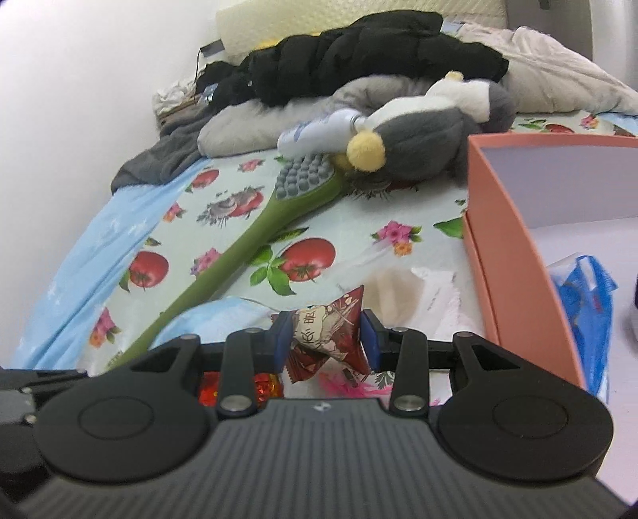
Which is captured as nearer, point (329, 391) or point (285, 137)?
point (329, 391)

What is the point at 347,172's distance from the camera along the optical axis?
1.397 ft

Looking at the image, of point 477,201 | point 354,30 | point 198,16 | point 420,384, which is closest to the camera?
point 420,384

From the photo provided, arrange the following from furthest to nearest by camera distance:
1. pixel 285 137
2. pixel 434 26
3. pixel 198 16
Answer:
pixel 198 16 > pixel 434 26 > pixel 285 137

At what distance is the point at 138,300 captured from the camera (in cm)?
35.2

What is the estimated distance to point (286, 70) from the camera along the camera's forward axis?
22.93 inches

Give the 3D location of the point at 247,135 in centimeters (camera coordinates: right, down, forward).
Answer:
(-17.5, -24.8, 62.3)

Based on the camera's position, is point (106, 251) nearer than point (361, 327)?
No

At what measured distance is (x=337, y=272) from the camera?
0.321m

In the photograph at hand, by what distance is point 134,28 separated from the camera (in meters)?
1.158

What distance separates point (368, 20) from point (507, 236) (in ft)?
2.889

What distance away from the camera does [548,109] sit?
462 mm

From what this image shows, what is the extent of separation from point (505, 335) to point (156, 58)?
213.4cm

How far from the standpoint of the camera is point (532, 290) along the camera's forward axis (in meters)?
0.131

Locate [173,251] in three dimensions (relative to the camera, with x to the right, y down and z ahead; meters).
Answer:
(-0.240, 0.009, 0.428)

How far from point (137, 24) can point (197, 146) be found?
1.459 meters

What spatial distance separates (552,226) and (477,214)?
0.133 meters

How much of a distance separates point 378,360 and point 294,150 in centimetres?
42.7

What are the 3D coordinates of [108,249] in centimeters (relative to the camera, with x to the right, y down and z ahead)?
(-44.8, 0.9, 49.6)

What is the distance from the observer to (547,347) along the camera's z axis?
0.354 feet

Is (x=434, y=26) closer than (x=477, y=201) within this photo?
No

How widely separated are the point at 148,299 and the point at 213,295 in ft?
0.367

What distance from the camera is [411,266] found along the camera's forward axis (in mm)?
301
